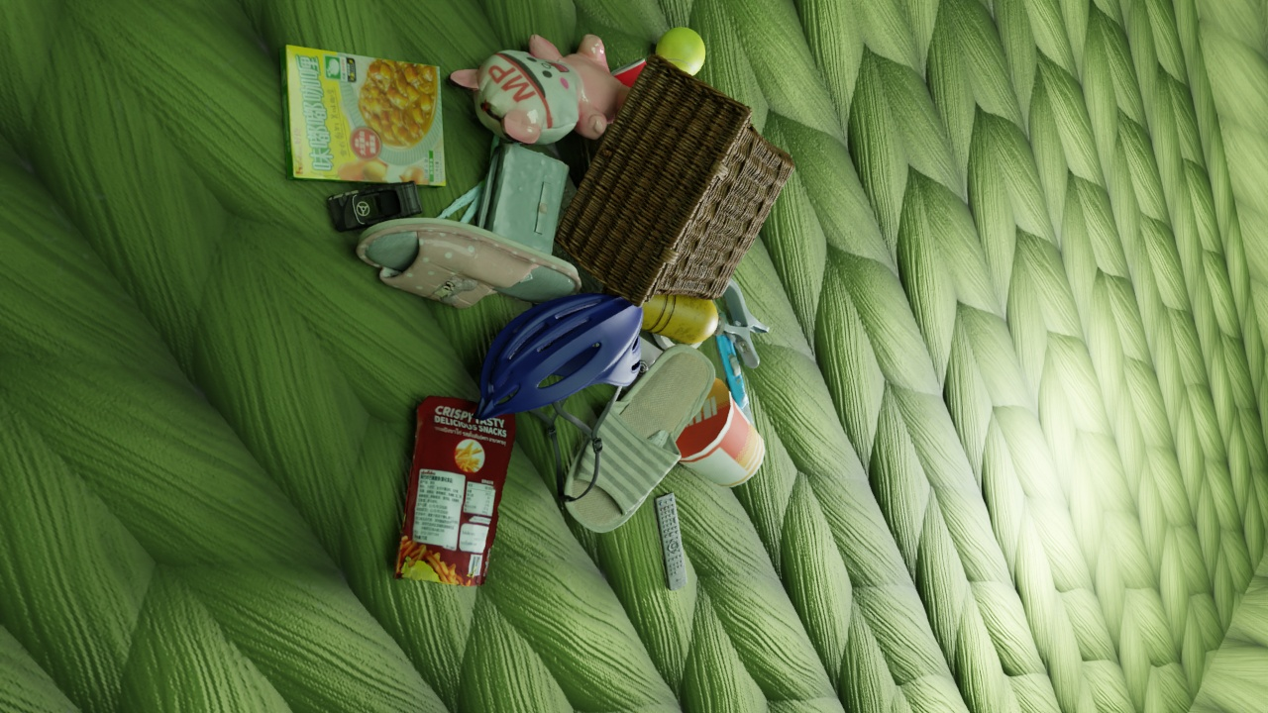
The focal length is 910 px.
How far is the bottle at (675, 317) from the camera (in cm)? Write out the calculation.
Edge pixels: (642, 312), (718, 325)
Actual span ≈ 10.0 cm
Apparent span = √((718 − 642)² + (325 − 312)²) = 77 px
Distance from the camera = focal length × actual span ÷ apparent span = 910 × 10.0 ÷ 77 = 118.2 cm
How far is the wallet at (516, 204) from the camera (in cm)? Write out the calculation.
Edge pixels: (534, 150), (513, 241)
Actual span ≈ 10.9 cm
Apparent span = √((534 − 513)² + (241 − 150)²) = 93 px
Distance from the camera = focal length × actual span ÷ apparent span = 910 × 10.9 ÷ 93 = 106.7 cm
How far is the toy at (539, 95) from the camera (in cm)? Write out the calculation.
Edge pixels: (455, 84), (625, 85)
Actual span ≈ 19.7 cm
Apparent span = √((625 − 455)² + (85 − 84)²) = 170 px
Distance from the camera = focal length × actual span ÷ apparent span = 910 × 19.7 ÷ 170 = 105.5 cm
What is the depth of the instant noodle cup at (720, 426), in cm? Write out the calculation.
Edge pixels: (727, 387), (680, 462)
Actual span ≈ 12.1 cm
Apparent span = √((727 − 680)² + (462 − 387)²) = 89 px
Distance from the camera = focal length × actual span ÷ apparent span = 910 × 12.1 ÷ 89 = 123.7 cm
